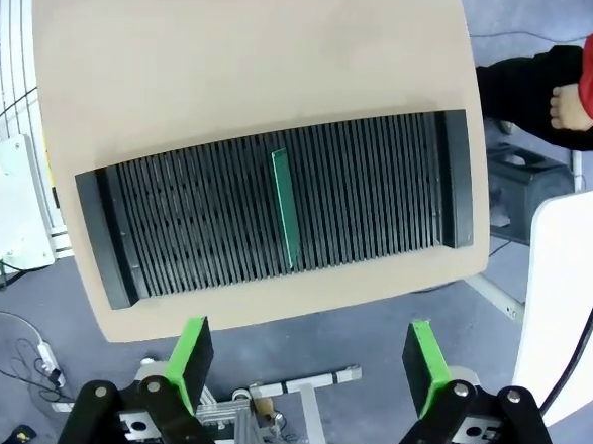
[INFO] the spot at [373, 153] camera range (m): 0.427
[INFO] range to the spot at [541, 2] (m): 1.196
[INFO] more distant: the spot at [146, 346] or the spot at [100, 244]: spot at [146, 346]
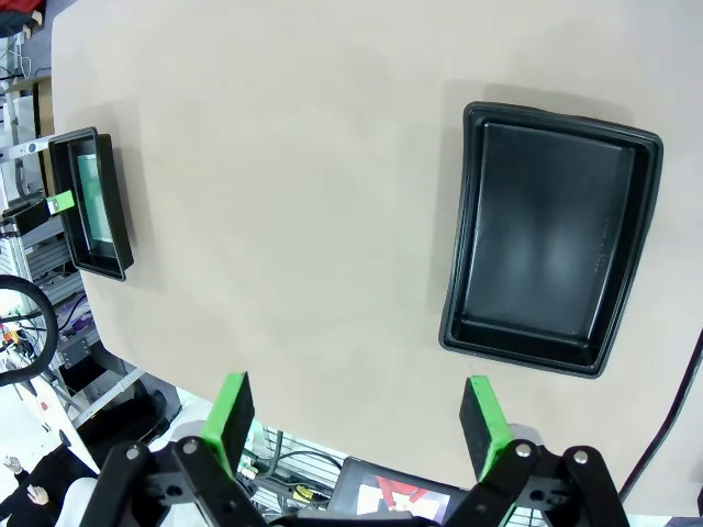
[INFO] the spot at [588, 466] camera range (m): 0.080
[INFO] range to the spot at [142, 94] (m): 0.367
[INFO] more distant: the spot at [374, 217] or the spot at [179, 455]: spot at [374, 217]
